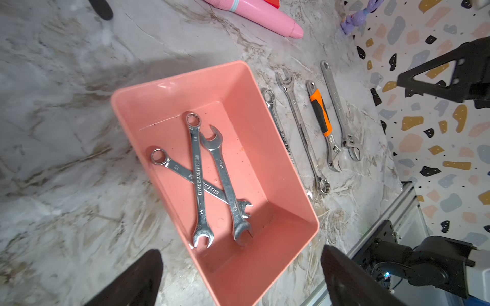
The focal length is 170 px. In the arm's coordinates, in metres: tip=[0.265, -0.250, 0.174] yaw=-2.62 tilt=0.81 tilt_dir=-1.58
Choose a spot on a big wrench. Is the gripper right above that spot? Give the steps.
Big wrench: pixel (203, 231)
Where the gripper would land: (187, 221)
Error right in the image ≈ 0.019 m
Error up in the image ≈ -0.012 m
Image right, in the arm's axes = (cos(yaw), sin(yaw)) = (cos(-2.62), sin(-2.62)) = (-0.867, -0.498)
Image up, in the arm's axes = (-sin(yaw), cos(yaw)) = (0.498, -0.867)
Move = error right * image right + error up * image up = 0.019 * (-0.867, -0.498) + (-0.012) * (0.498, -0.867) = (-0.022, 0.001) m
Target = tip + move = (0.265, -0.250) + (-0.022, 0.001) = (0.243, -0.249) m
Length of the move = sqrt((-0.022)^2 + 0.001^2) = 0.022 m
Lined up (within 0.02 m)? 0.022 >= 0.02, so no
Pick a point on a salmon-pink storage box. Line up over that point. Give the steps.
Salmon-pink storage box: pixel (218, 92)
Where the gripper would land: (187, 221)
Error right in the image ≈ 0.027 m
Error up in the image ≈ 0.169 m
Image right, in the arm's axes = (cos(yaw), sin(yaw)) = (cos(-2.62), sin(-2.62)) = (-0.867, -0.498)
Image up, in the arm's axes = (-sin(yaw), cos(yaw)) = (0.498, -0.867)
Move = error right * image right + error up * image up = 0.027 * (-0.867, -0.498) + 0.169 * (0.498, -0.867) = (0.061, -0.160) m
Target = tip + move = (0.265, -0.250) + (0.061, -0.160) = (0.326, -0.410) m
Length of the move = sqrt(0.061^2 + (-0.160)^2) = 0.171 m
Lined up before moving (within 0.02 m)? 0.171 >= 0.02, so no
